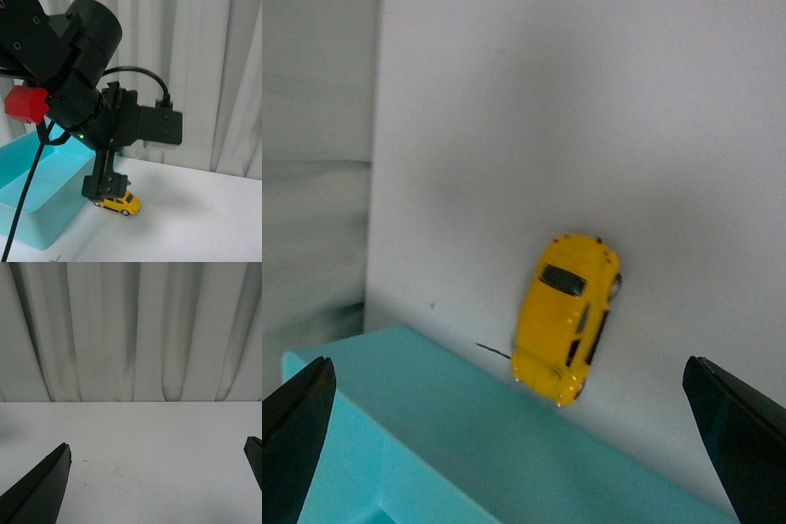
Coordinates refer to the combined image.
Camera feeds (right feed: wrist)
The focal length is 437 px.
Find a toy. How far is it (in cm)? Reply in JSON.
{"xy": [565, 317], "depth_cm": 23.7}
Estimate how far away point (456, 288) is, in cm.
33.8
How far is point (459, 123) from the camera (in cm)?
30.8
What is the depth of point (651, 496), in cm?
24.2
